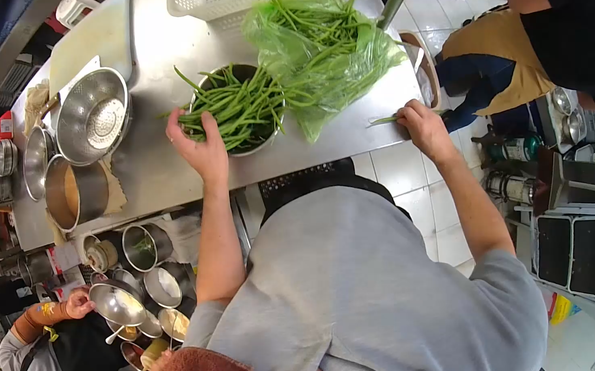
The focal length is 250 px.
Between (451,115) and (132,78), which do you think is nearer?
(132,78)

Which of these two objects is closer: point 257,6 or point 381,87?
point 257,6

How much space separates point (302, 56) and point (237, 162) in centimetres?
25.6

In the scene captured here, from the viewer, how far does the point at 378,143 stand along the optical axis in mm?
478

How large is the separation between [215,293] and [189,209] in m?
0.31

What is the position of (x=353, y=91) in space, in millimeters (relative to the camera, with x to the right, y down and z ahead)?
(99, -165, 405)

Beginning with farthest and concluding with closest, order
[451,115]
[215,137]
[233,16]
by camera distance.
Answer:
[451,115], [233,16], [215,137]

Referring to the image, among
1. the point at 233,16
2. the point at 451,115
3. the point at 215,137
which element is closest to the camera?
the point at 215,137

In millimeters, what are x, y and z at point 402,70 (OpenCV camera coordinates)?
(229, -243, 455)

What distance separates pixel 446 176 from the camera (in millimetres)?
411

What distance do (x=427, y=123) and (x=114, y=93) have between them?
70.2 cm

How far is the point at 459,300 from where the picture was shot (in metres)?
0.18

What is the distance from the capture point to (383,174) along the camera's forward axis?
131.6cm

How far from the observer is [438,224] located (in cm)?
128.8

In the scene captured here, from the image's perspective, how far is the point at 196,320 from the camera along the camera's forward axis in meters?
0.29

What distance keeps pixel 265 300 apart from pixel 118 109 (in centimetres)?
54.1

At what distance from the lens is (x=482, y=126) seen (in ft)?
3.85

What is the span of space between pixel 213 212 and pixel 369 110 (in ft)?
1.15

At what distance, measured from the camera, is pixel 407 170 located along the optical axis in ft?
4.29

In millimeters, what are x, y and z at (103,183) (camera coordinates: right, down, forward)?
(-485, -3, 484)

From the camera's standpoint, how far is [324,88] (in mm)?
398

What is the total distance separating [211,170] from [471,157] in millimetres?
1470

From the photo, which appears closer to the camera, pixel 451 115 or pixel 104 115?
pixel 104 115
